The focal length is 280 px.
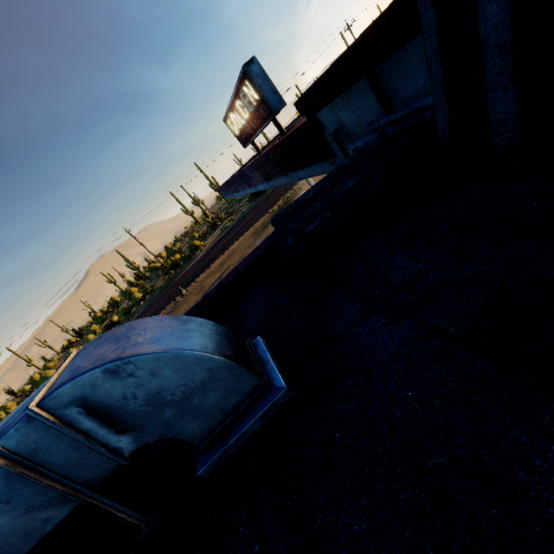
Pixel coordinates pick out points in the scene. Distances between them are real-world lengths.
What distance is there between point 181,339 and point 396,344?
2.86 ft

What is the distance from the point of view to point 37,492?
3.44 feet

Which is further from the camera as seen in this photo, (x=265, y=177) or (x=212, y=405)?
(x=265, y=177)

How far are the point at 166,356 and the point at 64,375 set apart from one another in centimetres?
41

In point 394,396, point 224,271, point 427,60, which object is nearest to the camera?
point 394,396

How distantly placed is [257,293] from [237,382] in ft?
3.85

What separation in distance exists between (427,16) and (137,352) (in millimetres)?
2204

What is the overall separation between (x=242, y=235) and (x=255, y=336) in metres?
23.9

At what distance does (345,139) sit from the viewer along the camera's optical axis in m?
3.32

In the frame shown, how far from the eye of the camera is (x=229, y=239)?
28.2 m

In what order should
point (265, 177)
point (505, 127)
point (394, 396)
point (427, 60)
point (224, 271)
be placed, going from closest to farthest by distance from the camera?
point (394, 396) < point (505, 127) < point (427, 60) < point (265, 177) < point (224, 271)

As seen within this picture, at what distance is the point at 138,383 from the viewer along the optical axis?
1.06 meters

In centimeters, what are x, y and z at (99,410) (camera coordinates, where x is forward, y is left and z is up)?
(104, 67, -50)

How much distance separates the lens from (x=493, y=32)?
1.26 m

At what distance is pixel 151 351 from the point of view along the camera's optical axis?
3.50 ft

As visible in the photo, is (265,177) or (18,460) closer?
(18,460)

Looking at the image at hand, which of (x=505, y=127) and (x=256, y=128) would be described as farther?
(x=256, y=128)

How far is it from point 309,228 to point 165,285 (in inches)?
1421

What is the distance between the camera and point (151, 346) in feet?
3.60

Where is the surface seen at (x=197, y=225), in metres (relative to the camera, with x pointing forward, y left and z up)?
(69.19, 19.78, 12.86)

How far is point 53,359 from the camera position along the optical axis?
59.3 m

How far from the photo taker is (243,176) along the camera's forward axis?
847cm

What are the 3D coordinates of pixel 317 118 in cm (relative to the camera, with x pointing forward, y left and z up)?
(343, -50, 197)
